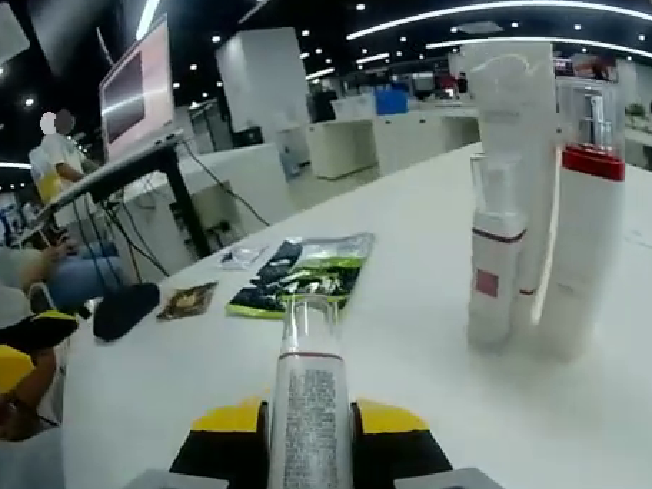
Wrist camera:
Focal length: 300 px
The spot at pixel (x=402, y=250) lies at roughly 12.6 in from the camera.
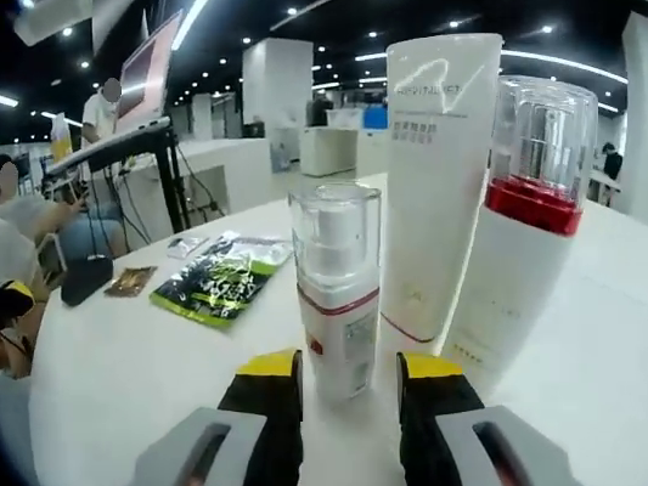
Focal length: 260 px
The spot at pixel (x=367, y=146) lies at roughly 104.0 in from the camera.
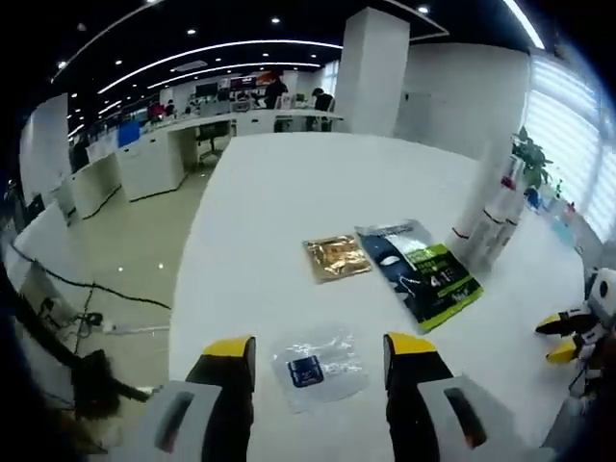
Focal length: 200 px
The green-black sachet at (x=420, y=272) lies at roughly 8.1 in from the camera.
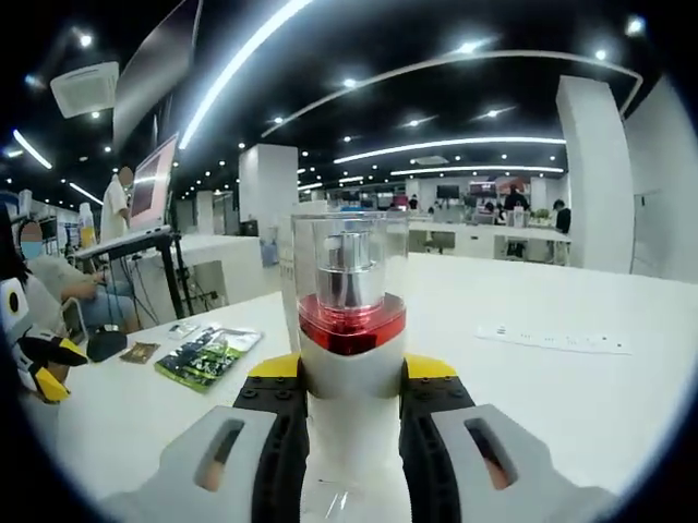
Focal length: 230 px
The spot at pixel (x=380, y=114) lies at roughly 135.2 in from the camera.
